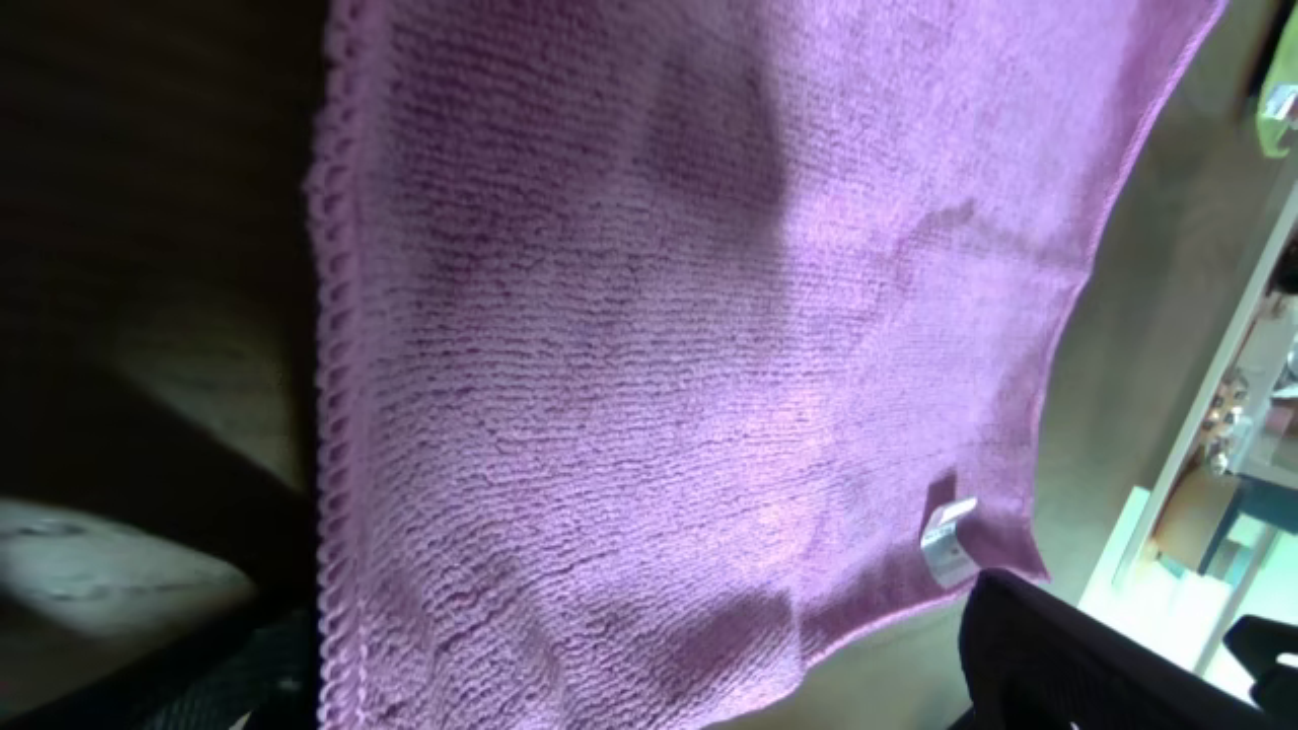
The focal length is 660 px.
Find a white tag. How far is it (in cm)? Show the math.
Position in the image: (954, 566)
Endpoints: (948, 504), (951, 587)
Span in the image = sqrt((951 - 948)**2 + (587 - 504)**2) = 83 px
True span ~ 3.3 cm
Distance = focal length * true span / span in the image = 660 * 3.3 / 83 = 26.2 cm
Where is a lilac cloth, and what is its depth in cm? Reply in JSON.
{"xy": [710, 224], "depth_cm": 12.5}
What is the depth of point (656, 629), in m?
0.150
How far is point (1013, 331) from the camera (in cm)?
25.0
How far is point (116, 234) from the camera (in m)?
0.068
